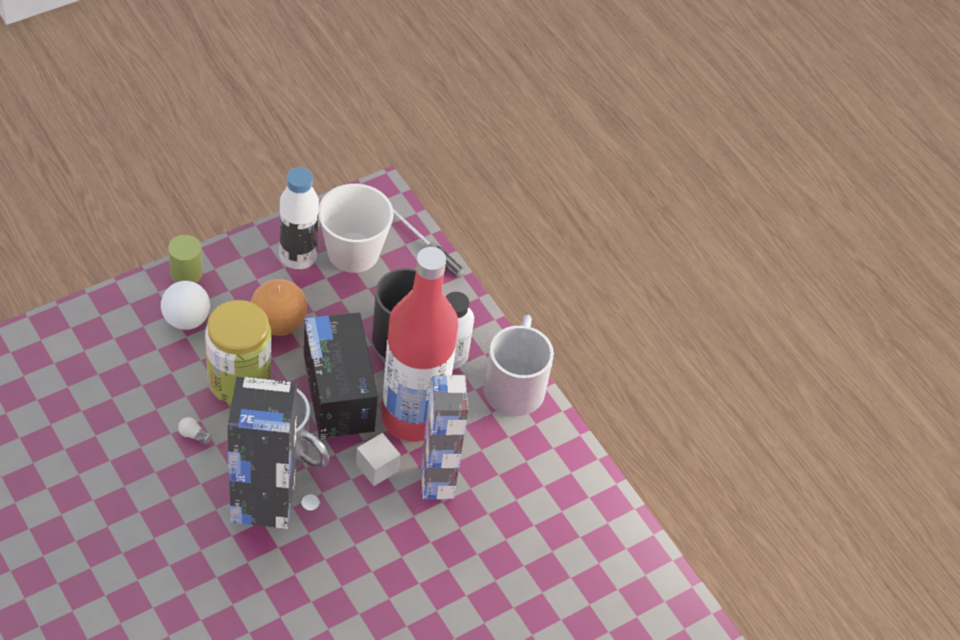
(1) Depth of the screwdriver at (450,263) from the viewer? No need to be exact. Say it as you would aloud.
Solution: Two hundred twenty-five centimetres.
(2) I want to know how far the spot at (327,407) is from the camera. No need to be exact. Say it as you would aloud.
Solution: Two hundred four centimetres.
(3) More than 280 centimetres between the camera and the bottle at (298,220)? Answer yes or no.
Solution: No.
